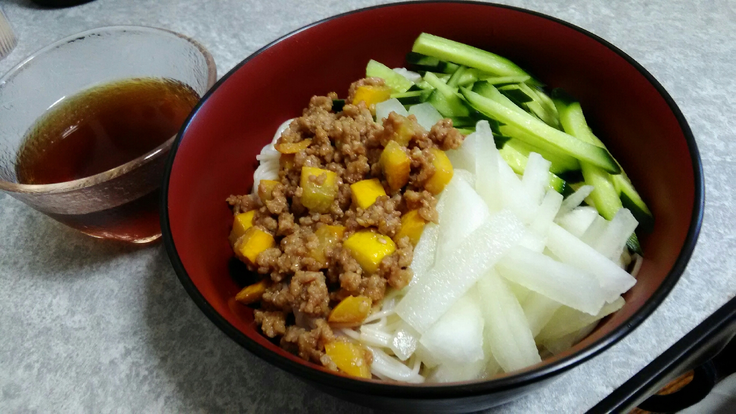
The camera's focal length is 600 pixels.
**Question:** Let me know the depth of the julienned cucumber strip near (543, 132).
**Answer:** Approx. 22.4cm

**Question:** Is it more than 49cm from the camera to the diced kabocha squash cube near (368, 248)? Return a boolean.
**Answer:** False

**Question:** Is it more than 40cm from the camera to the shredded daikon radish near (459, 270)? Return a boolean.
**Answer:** False

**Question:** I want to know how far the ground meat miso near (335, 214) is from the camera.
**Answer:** Approx. 21.7cm

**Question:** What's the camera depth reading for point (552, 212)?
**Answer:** Approx. 20.6cm

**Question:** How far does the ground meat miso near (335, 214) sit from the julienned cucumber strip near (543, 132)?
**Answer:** Approx. 8.3cm

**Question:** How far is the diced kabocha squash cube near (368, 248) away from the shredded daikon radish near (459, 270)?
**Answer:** Approx. 3.0cm

